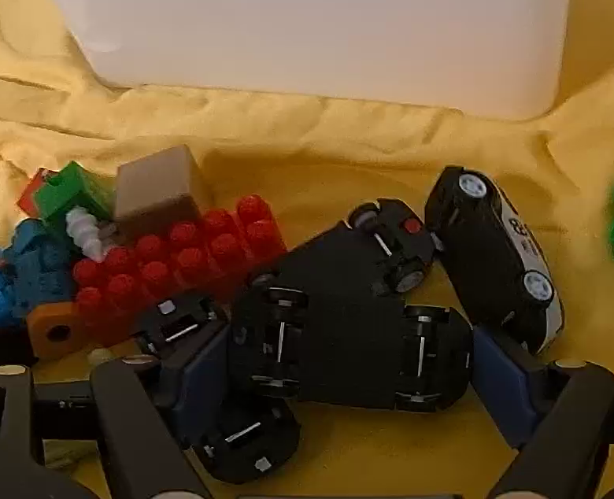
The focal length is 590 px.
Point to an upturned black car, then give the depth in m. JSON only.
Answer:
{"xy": [353, 351], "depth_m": 0.137}

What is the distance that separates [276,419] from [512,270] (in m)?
0.08

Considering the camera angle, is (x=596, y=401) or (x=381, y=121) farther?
(x=381, y=121)

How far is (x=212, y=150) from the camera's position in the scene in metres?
0.23

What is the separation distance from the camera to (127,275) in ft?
0.61

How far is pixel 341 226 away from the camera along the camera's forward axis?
7.41 inches

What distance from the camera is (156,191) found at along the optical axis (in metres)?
0.20

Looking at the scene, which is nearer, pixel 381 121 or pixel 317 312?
pixel 317 312

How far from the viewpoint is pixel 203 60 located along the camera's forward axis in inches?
10.09

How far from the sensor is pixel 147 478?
0.214ft

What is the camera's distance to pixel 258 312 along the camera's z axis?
5.59 inches

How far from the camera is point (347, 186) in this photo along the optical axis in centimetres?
21.1

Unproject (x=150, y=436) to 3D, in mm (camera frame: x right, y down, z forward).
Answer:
(-21, 25, 74)

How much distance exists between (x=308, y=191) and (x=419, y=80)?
6.4 centimetres

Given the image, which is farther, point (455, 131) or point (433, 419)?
point (455, 131)

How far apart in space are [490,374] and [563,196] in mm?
95

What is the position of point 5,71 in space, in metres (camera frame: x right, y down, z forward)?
(-0.192, -0.107, 0.322)

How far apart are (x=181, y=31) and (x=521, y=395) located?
0.693 ft
